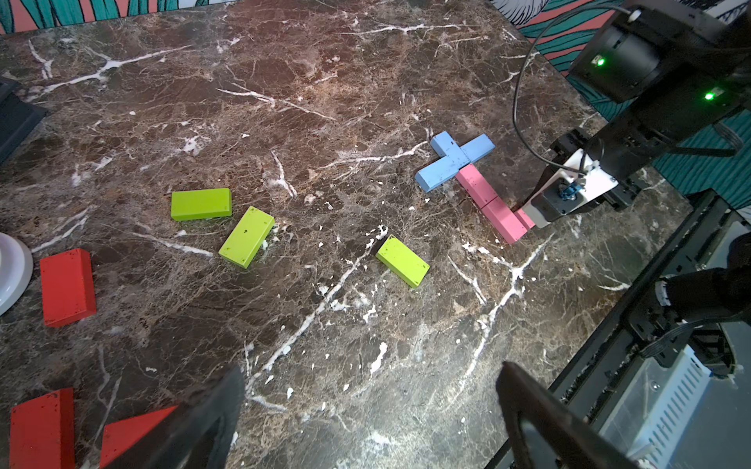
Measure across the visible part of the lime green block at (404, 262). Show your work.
True span ≈ 6.0 cm
Endpoints: (383, 245), (423, 278)
Apparent span = √((423 - 383)² + (278 - 245)²) = 52 px
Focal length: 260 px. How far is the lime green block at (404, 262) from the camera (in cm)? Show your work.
Distance = focal length × true span / apparent span = 260 × 6.0 / 52 = 30.0 cm
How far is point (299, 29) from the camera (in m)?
0.457
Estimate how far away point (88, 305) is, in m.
0.240
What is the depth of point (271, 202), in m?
0.326
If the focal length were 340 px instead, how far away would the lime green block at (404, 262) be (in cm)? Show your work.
Distance = focal length × true span / apparent span = 340 × 6.0 / 52 = 39.2 cm
